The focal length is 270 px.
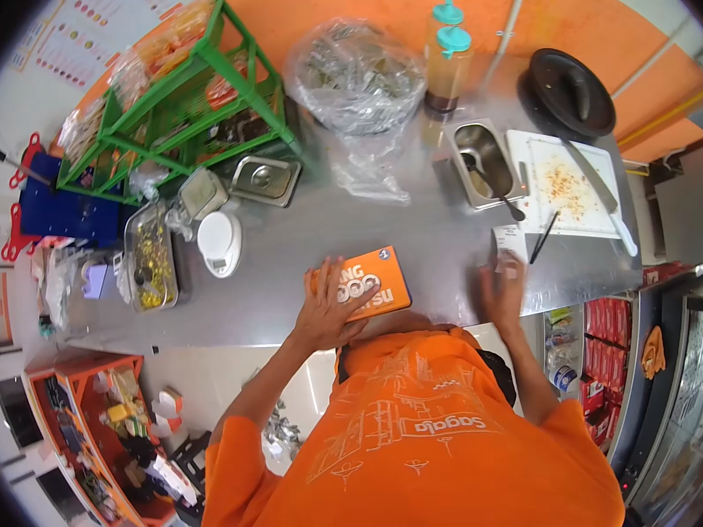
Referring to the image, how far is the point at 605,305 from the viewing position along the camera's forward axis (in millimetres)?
627

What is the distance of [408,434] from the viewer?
221 millimetres

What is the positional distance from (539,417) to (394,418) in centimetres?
32.2

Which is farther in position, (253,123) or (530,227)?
(253,123)

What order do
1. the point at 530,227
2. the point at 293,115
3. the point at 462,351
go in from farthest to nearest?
the point at 293,115
the point at 530,227
the point at 462,351

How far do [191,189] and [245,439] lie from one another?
0.56 metres

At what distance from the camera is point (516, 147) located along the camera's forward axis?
49.6 cm

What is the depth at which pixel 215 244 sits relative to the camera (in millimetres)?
587

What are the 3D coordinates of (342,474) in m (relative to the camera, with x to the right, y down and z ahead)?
(-0.011, 0.185, 0.186)

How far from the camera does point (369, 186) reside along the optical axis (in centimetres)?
51.8

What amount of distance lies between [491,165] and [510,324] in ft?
1.06

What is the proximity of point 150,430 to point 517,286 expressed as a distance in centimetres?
264.0

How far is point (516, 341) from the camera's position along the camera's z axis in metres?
0.40

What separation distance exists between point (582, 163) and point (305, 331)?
751 mm

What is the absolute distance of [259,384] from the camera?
0.41 metres

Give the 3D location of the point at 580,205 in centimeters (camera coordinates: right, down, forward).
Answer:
(53.5, -14.5, 45.9)

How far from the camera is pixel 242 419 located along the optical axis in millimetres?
316

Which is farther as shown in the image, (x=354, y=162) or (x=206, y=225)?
(x=206, y=225)

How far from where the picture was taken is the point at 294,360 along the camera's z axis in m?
0.45

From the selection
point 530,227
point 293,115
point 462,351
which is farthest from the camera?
point 293,115

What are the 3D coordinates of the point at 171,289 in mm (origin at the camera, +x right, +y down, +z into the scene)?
(-488, 64, 613)

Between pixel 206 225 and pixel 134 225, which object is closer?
pixel 206 225

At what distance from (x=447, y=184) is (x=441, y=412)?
0.51m
